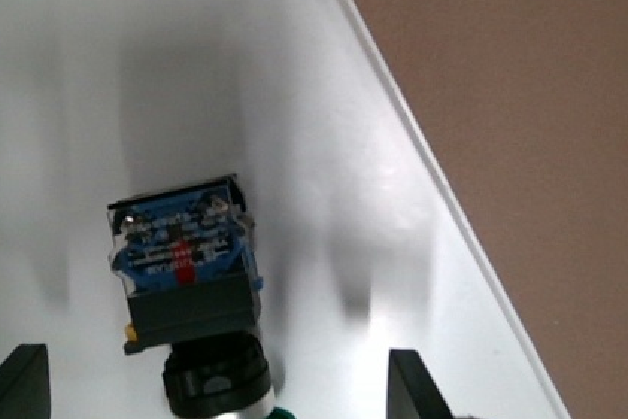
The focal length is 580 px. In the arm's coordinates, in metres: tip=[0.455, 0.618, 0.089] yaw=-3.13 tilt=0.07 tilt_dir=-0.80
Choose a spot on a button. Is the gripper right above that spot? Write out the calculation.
Button: at (200, 306)
Spot straight below the gripper: (223, 362)
Error right in the picture: about -0.004 m
Error up in the picture: about 0.021 m
Picture right, in the arm's axes = (cos(yaw), sin(yaw)) = (cos(-3.13), sin(-3.13)) = (-1.000, -0.012)
Picture up, in the arm's axes = (-sin(yaw), cos(yaw)) = (0.012, -1.000)
Move = error right * picture right + error up * picture up = -0.004 * (-1.000, -0.012) + 0.021 * (0.012, -1.000) = (0.004, -0.021) m
Target = tip + move = (0.455, 0.618) + (0.004, -0.021) = (0.459, 0.597) m
Distance to move = sqrt(0.004^2 + (-0.021)^2) = 0.021 m
Lined up (within 0.02 m)? 0.021 >= 0.02, so no
